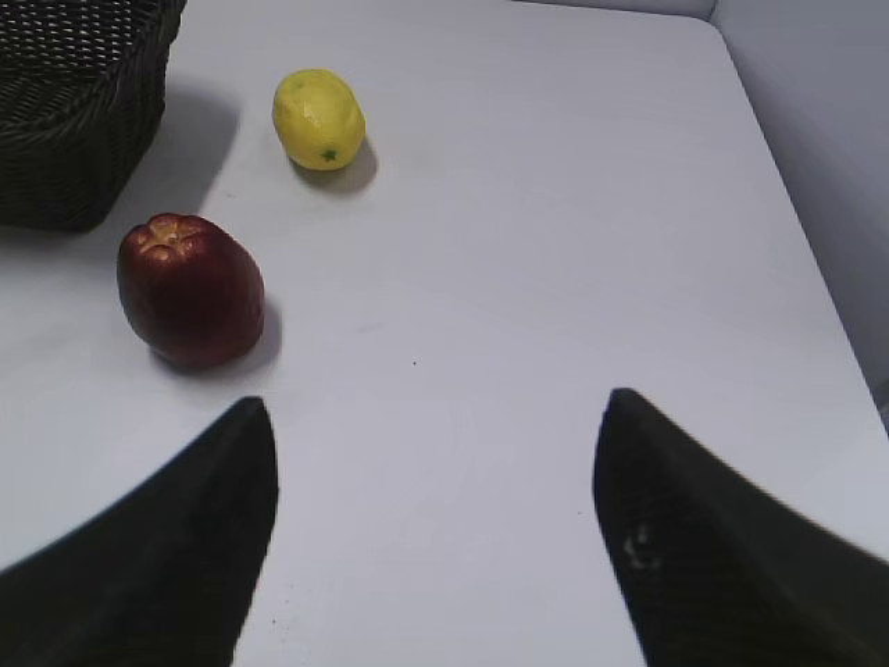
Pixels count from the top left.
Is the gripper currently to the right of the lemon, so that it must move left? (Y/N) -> Y
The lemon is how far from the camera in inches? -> 17.7 inches
